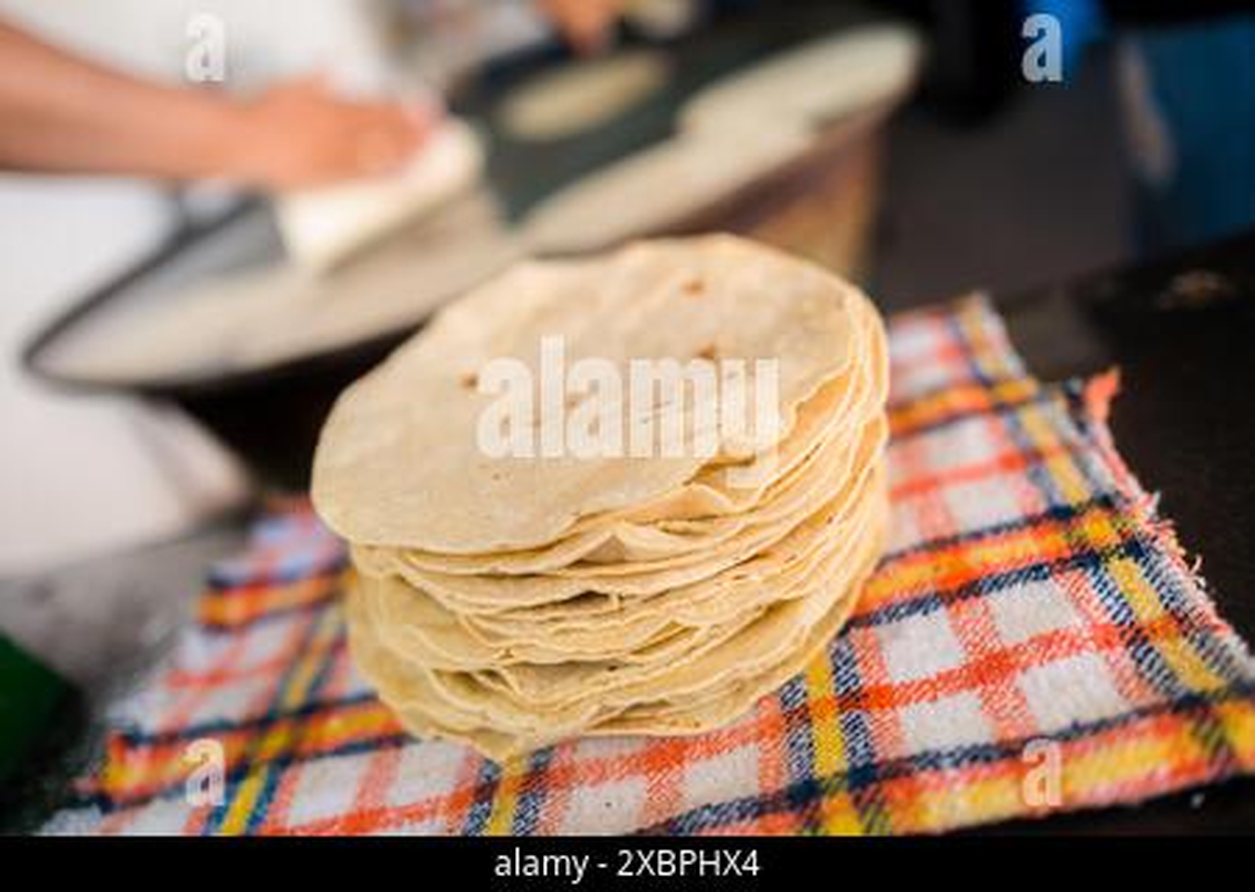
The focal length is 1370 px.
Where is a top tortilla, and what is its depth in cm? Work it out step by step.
Location: (598, 316)
Opposite edges: (313, 500), (832, 277)
Size in the image = √((832 − 313)² + (500 − 277)²) = 565 px
Physical size ≈ 14.5 cm
Depth = focal length × physical size / size in the image = 1370 × 14.5 / 565 = 35.2 cm
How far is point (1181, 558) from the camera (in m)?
0.323
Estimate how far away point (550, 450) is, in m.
0.328
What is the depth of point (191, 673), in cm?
41.2
